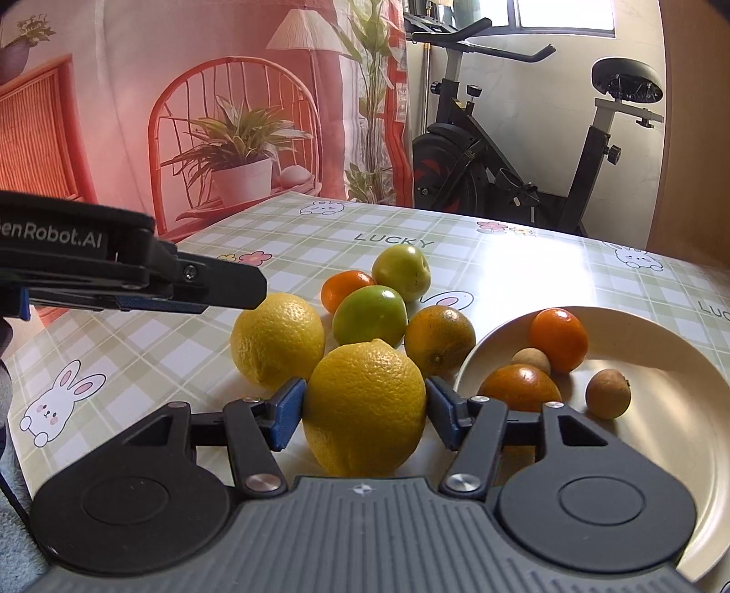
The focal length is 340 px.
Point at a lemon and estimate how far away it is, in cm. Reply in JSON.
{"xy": [363, 413], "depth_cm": 10.3}
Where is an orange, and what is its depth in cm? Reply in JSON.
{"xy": [559, 334], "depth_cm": 17.6}
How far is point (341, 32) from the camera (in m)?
0.687
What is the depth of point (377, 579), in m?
0.035
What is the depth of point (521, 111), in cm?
107.7
